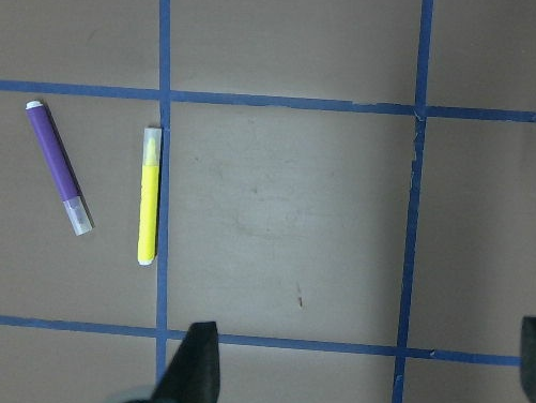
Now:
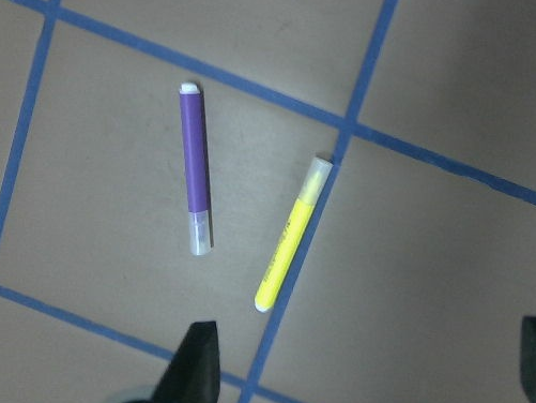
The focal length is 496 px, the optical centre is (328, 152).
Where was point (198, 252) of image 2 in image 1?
[81, 232]
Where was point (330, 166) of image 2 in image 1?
[159, 131]
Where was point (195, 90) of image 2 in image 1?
[37, 104]
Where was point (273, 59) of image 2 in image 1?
[91, 62]
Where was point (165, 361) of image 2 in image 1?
[92, 333]
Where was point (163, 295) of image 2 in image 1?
[68, 277]
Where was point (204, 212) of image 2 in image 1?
[76, 198]
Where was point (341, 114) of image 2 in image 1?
[156, 87]
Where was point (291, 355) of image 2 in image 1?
[185, 296]
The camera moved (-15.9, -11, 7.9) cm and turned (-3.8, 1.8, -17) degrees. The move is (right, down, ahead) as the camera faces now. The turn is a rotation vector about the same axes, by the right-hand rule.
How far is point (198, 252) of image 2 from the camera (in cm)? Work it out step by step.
In image 1: (81, 232)
Lens distortion: small
Without the rotation = (81, 232) rotated by (3.8, -1.8, 17) degrees = (54, 121)
Parallax in x = 54 − 198 = -144 px
Pixels from centre = 54 − 328 = -274 px
Depth = (focal length × move right − pixels from centre × move ahead) ÷ parallax = (496 × (-15.9) − (-274) × 7.9) ÷ (-144) = (-7886.4 − (-2164.6)) ÷ (-144) = -5721.8 ÷ (-144) = 39.7 cm
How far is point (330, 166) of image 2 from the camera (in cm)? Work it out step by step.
In image 1: (159, 131)
Lens distortion: small
Without the rotation = (159, 131) rotated by (3.8, -1.8, 17) degrees = (159, 46)
Parallax in x = 159 − 330 = -171 px
Pixels from centre = 159 − 328 = -169 px
Depth = (focal length × move right − pixels from centre × move ahead) ÷ parallax = (496 × (-15.9) − (-169) × 7.9) ÷ (-171) = (-7886.4 − (-1335.1)) ÷ (-171) = -6551.3 ÷ (-171) = 38.3 cm
